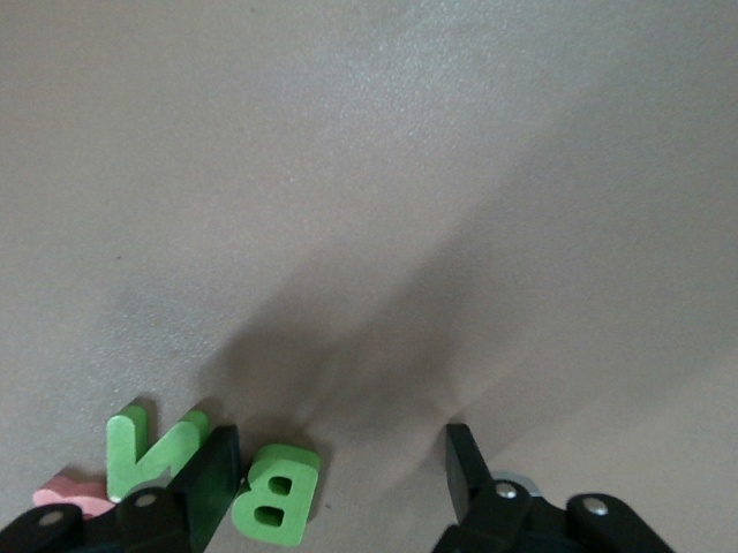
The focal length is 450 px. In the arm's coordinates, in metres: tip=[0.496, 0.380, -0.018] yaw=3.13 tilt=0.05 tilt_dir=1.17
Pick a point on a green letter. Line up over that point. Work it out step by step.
Green letter: pixel (270, 512)
Where the gripper would land: (342, 440)
Gap right in the image ~ -0.024 m
Gap up in the image ~ -0.016 m
Image right, in the arm's axes = (cos(yaw), sin(yaw)) = (cos(3.13), sin(3.13)) = (-1.000, 0.012)
Image up, in the arm's axes = (-sin(yaw), cos(yaw)) = (-0.012, -1.000)
Move = gap right * image right + gap up * image up = -0.024 * (-1.000, 0.012) + (-0.016) * (-0.012, -1.000) = (0.024, 0.016) m
New position = tip + move = (0.496, 0.380) + (0.024, 0.016) = (0.520, 0.396) m
Length of the move = sqrt(0.024**2 + 0.016**2) = 0.029 m
Lined up before the move (within 0.02 m)? 0.029 >= 0.02, so no
